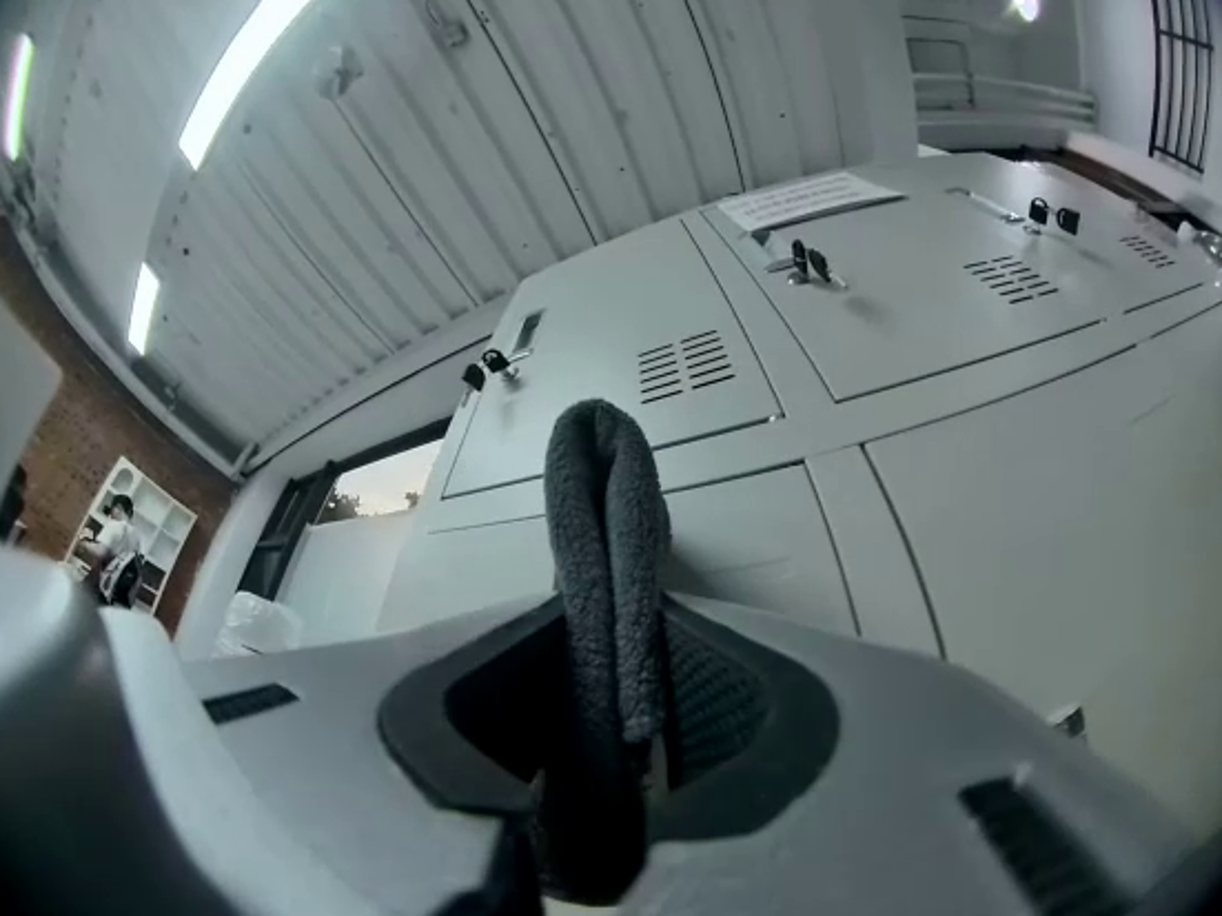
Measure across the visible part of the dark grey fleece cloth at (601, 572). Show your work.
True size ≈ 3.0 cm
Edges: (557, 577), (659, 567)
Apparent size = √((659 - 557)² + (577 - 567)²) = 102 px
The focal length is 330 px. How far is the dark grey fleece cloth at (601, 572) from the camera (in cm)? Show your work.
Depth = focal length · true size / apparent size = 330 · 3.0 / 102 = 9.7 cm
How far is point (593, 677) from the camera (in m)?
0.081
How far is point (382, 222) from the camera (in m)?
1.354
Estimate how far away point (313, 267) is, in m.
1.474
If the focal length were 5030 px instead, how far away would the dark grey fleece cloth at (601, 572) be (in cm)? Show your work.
Depth = focal length · true size / apparent size = 5030 · 3.0 / 102 = 147.9 cm
